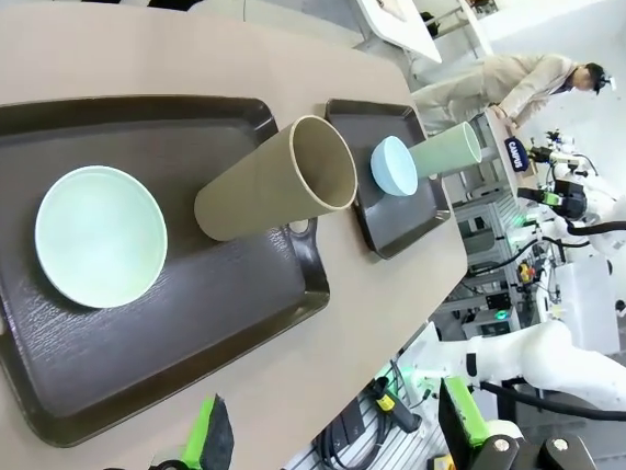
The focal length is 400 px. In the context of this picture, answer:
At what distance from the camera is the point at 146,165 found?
1.303 ft

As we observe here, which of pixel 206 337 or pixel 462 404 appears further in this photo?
pixel 206 337

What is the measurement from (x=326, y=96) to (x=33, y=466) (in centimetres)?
76.0

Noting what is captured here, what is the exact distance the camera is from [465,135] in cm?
70.7

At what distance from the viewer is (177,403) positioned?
369 mm

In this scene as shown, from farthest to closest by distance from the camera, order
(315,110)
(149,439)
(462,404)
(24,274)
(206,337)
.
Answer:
(315,110) → (206,337) → (149,439) → (24,274) → (462,404)

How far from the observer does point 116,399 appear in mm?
305

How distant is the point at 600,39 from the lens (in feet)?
9.269

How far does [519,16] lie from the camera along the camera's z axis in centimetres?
309.9

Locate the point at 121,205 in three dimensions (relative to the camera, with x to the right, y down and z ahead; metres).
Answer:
(-0.180, -0.029, 0.344)

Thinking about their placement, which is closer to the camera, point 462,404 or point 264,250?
point 462,404

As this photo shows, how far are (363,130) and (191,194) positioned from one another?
1.455ft

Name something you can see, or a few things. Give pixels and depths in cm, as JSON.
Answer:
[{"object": "mint green bowl", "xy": [99, 237], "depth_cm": 32.2}, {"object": "tray", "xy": [192, 342], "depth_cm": 39.1}]

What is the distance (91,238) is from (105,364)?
113 millimetres

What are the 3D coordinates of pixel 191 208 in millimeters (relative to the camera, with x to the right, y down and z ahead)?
(-138, -30, 436)

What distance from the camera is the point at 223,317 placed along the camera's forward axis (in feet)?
1.424

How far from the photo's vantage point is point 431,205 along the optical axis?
3.151 ft

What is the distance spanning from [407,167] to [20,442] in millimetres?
745
